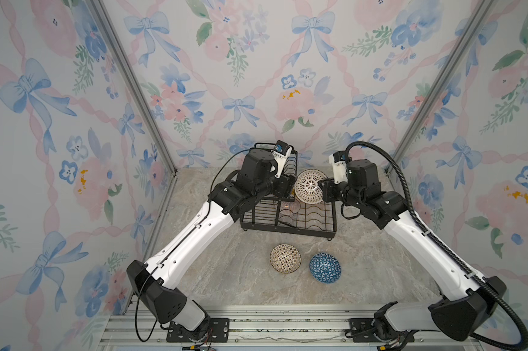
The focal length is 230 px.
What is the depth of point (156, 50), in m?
0.81
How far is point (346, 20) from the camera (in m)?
0.77
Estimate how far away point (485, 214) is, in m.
0.72
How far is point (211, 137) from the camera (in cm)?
110.7
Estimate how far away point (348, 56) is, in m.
0.84
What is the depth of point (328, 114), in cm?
102.1
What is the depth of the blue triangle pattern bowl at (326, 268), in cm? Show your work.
Endpoints: (315, 278), (336, 257)
Actual size ≈ 11.0 cm
Size in pixels = √((336 - 315)² + (278 - 257)²) = 30 px
Depth = focal length × actual size / size in pixels = 230 × 11.0 / 30 = 84.3 cm
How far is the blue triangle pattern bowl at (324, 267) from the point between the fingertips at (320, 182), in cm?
35.2
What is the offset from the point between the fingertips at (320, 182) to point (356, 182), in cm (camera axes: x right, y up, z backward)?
4.2, -0.8, 19.9
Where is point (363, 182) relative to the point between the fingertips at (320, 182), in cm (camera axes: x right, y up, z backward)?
5.2, -0.9, 21.4
